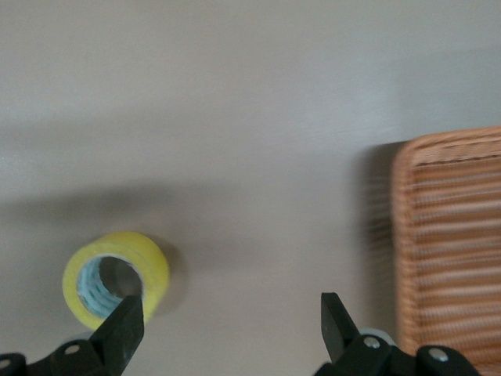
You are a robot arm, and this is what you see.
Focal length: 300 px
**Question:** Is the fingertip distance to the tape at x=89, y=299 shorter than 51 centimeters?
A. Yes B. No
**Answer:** A

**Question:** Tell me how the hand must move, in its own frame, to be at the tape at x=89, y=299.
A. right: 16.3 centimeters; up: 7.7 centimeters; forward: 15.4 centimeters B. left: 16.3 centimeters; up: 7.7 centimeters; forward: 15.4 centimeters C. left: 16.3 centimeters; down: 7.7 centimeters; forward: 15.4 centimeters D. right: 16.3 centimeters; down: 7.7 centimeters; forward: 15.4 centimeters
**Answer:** C

